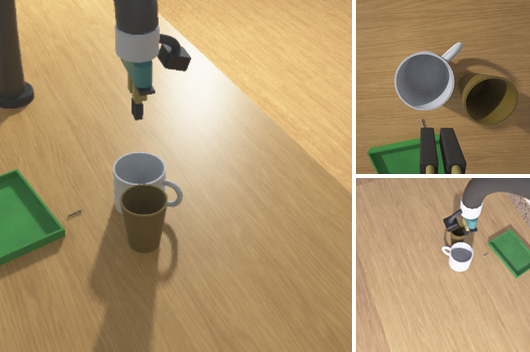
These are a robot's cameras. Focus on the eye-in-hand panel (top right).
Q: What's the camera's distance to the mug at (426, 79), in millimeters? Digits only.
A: 265
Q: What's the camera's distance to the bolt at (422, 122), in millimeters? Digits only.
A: 292
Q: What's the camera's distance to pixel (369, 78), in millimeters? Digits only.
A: 256
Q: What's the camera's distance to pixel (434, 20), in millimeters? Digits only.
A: 241
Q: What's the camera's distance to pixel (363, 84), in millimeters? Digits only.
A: 258
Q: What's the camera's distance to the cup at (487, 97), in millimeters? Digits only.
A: 255
